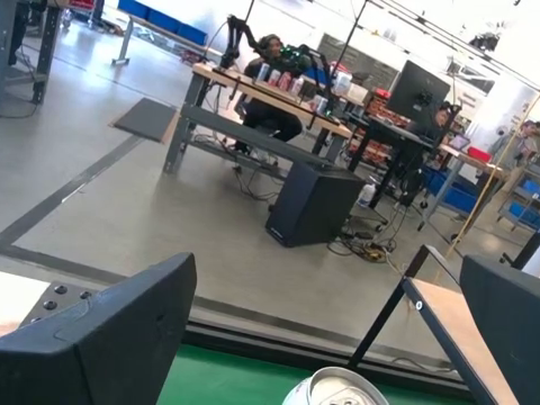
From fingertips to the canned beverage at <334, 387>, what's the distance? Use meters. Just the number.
0.300
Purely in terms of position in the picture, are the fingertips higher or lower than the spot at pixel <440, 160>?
lower
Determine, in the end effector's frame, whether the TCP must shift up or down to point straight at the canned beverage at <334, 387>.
down
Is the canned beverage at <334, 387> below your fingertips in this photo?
yes
